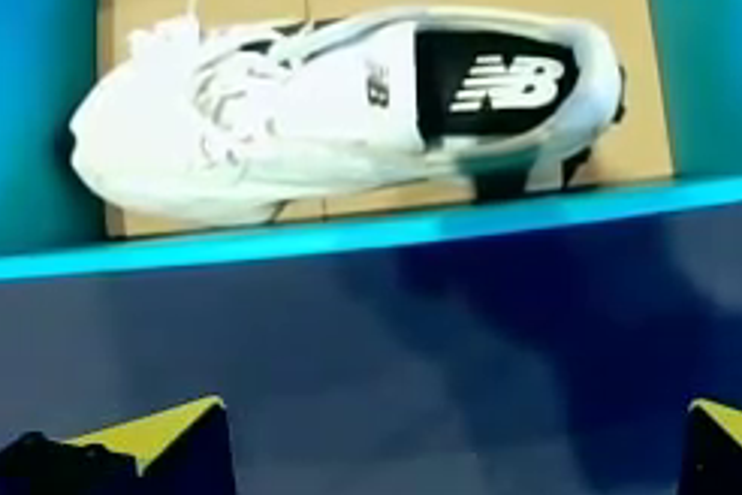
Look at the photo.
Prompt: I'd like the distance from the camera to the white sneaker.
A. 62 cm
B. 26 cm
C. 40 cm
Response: B

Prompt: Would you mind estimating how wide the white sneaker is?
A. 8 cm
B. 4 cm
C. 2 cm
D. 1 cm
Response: A

